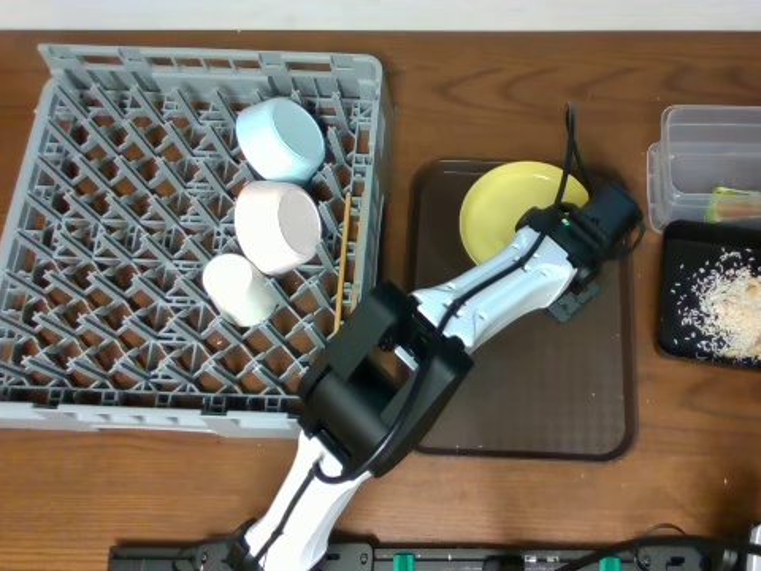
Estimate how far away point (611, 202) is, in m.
0.72
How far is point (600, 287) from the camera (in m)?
0.84
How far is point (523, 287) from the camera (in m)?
0.59
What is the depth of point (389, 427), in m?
0.51
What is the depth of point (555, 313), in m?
0.84
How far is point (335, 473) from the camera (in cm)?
55.7
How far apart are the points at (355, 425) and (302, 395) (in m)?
0.05
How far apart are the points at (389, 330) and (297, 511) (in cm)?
18.4
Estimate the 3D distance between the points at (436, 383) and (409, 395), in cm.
2.3
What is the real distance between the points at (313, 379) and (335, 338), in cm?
3.7
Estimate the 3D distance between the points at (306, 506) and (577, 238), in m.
0.33
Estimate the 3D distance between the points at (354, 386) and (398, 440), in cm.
5.3
